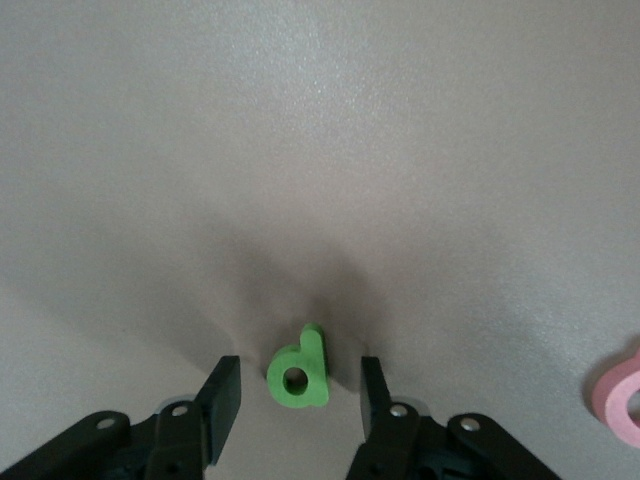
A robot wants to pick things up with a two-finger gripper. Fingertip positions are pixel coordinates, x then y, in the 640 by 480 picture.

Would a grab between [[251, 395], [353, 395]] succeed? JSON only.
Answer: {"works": true}

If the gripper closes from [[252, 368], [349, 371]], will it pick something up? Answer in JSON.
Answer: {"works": true}

